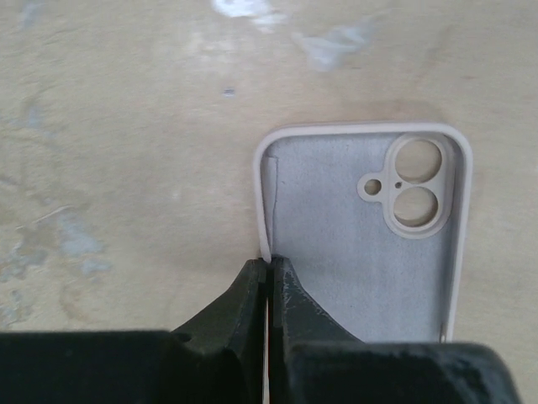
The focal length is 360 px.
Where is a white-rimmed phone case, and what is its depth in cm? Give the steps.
Position in the image: (377, 264)
Opposite edges: (259, 231), (465, 231)
Size in pixels = 465 - 259 = 206 px
Real size ≈ 7.9 cm
Depth = focal length * real size / size in pixels = 360 * 7.9 / 206 = 13.8 cm
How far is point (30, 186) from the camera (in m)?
0.147
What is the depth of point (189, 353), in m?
0.041
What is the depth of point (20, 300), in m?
0.171
